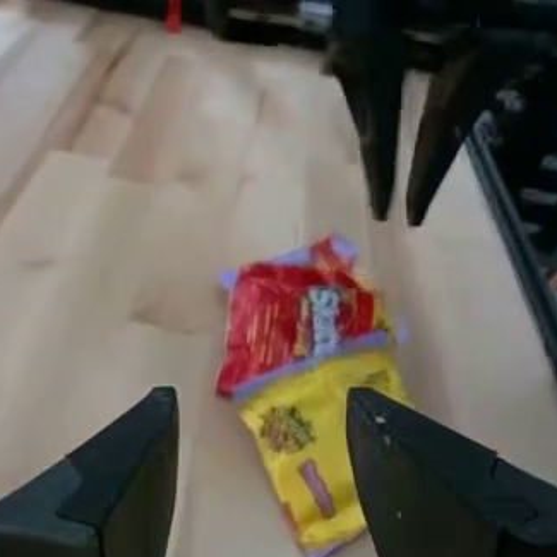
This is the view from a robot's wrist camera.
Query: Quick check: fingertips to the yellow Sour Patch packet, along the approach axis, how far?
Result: To be level with the yellow Sour Patch packet, the gripper must still advance 4.4 inches.
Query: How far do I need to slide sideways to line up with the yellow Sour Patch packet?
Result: To line the gripper up with the yellow Sour Patch packet, it needs to move 0.9 inches to the right.
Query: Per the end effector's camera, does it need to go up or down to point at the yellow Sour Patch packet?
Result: Pointing the TCP at the yellow Sour Patch packet means moving it in the image down.
